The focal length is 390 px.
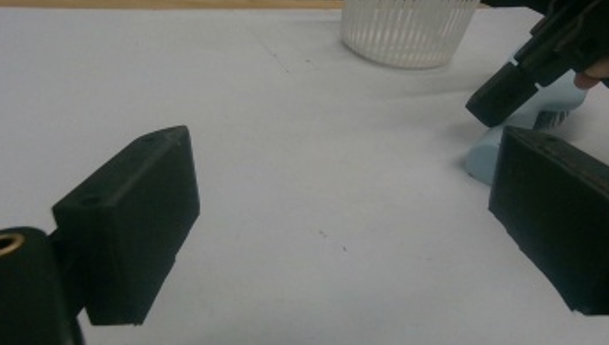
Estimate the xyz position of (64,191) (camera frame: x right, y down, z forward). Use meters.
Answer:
(-0.116, 0.009, 0.193)

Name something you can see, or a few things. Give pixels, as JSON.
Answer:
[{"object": "brush", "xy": [526, 124]}]

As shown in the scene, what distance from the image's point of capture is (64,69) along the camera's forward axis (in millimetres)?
282

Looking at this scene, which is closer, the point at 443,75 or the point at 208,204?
the point at 208,204

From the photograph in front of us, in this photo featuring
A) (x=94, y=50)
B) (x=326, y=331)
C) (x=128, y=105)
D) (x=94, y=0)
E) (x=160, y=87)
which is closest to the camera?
(x=326, y=331)

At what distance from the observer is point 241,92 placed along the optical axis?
293 mm

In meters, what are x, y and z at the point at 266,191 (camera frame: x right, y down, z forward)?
(-0.021, 0.011, 0.214)

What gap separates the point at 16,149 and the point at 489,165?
27.1cm

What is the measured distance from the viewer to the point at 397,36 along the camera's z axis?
1.140ft

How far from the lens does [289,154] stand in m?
0.243

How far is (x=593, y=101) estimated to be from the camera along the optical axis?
387 mm

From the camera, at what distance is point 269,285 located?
0.168m

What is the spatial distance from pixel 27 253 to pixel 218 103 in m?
0.222

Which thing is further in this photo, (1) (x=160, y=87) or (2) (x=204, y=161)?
(1) (x=160, y=87)

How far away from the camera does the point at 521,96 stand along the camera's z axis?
0.236 meters

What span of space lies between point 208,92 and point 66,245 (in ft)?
0.749

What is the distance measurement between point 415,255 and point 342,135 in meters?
0.106

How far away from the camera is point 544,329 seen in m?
0.169
